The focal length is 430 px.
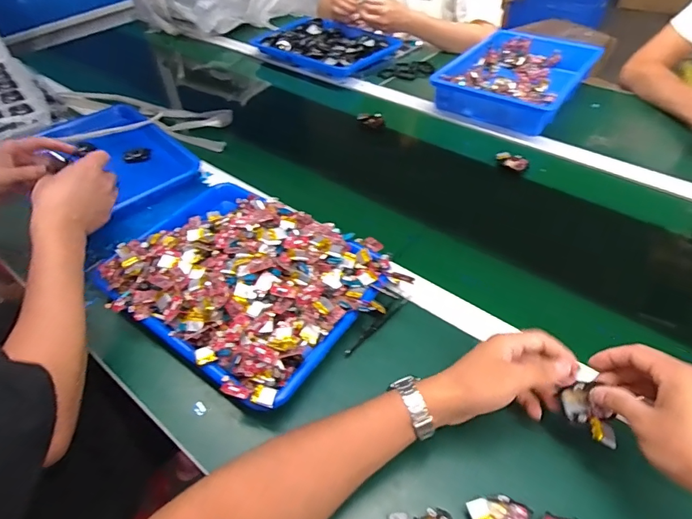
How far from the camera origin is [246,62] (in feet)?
4.06

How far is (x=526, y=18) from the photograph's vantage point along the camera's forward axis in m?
2.36

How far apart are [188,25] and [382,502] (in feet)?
4.14

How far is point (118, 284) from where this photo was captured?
0.54 meters

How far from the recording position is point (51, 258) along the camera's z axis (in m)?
0.43

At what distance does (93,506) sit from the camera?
64.4 cm

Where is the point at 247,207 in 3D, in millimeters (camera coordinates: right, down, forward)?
(-136, -73, 596)

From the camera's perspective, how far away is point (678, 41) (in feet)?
2.80

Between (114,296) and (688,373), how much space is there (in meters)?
0.58

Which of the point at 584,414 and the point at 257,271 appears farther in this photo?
the point at 257,271

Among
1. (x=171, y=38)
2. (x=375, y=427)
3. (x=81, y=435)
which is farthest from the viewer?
(x=171, y=38)

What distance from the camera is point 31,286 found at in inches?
16.59

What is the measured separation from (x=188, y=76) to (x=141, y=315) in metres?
1.06

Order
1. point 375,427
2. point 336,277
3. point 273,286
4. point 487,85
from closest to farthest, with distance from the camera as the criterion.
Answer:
point 375,427
point 273,286
point 336,277
point 487,85

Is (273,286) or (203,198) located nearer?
(273,286)

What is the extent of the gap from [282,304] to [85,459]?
1.374 ft

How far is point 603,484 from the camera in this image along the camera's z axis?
0.40 metres

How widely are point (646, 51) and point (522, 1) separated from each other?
174.6 cm

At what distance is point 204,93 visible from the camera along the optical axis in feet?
4.46

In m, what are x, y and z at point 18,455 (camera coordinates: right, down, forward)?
(-0.284, 0.170, 0.373)

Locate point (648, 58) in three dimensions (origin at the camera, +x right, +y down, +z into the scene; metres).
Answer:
(0.627, -0.417, 0.890)

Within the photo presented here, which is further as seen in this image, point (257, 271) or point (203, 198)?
point (203, 198)

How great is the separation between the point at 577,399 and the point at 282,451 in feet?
0.88
